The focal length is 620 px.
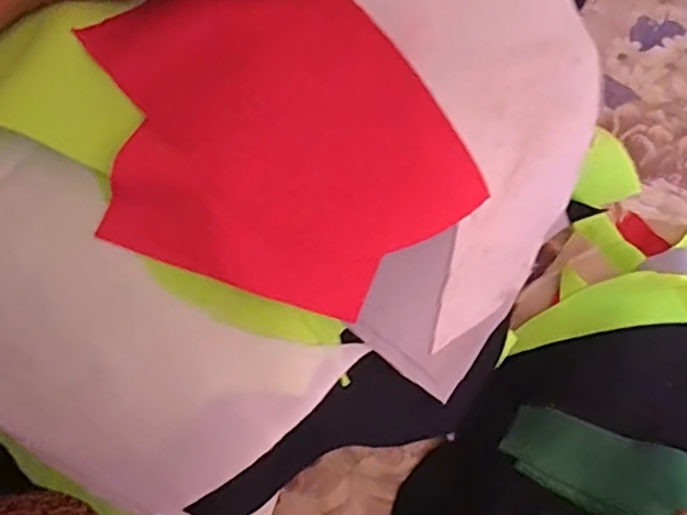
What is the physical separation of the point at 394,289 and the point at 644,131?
45.8 cm

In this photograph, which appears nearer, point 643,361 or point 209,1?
point 209,1

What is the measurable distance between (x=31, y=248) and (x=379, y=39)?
15.3 cm

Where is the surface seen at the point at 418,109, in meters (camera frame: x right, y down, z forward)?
(0.028, -0.056, 0.236)

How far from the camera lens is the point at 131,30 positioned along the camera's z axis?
0.244m

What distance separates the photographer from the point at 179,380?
22.7 cm

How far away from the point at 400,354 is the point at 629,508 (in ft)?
0.902

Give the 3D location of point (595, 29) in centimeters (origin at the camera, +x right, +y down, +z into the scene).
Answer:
(26.0, -23.7, 64.7)

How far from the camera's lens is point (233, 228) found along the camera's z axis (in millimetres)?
232

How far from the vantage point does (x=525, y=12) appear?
0.247m

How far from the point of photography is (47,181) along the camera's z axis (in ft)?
0.732

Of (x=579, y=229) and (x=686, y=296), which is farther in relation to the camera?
(x=579, y=229)

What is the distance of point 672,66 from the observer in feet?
2.058

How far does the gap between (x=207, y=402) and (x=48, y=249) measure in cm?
8.1

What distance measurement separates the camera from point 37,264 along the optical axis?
0.227 metres

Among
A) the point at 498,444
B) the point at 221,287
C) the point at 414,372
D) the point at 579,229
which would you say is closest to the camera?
the point at 221,287

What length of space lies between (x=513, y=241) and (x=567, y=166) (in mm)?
38

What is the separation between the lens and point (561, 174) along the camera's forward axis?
26.2 cm

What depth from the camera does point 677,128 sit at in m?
0.592

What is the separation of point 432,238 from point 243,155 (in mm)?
78

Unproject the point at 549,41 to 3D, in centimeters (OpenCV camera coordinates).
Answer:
(8.1, -8.5, 24.6)

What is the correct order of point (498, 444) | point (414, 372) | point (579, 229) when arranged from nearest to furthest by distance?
point (414, 372), point (498, 444), point (579, 229)

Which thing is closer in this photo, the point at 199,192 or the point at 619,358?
the point at 199,192
